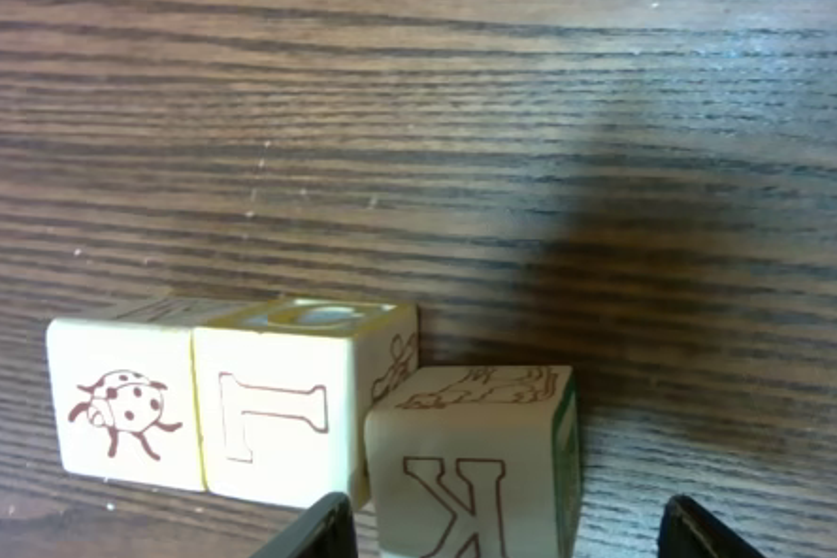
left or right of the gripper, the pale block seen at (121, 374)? left
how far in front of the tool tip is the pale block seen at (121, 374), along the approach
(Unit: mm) 18
